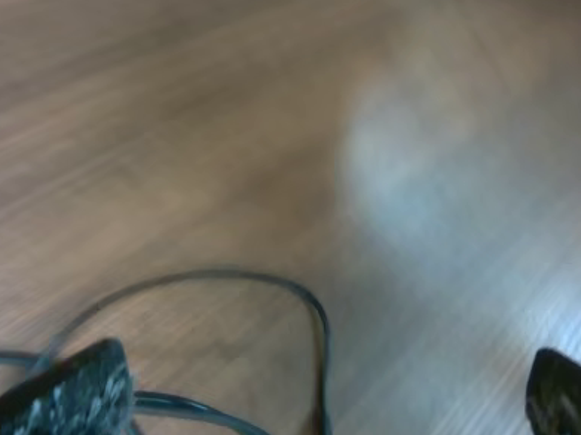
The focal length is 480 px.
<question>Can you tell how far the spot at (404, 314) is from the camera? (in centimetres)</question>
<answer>About 30.2 cm</answer>
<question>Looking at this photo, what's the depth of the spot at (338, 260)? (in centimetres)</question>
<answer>About 29.4 cm</answer>
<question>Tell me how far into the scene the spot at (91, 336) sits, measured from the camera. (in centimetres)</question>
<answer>About 23.6 cm</answer>
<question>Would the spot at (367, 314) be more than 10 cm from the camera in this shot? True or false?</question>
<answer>True</answer>
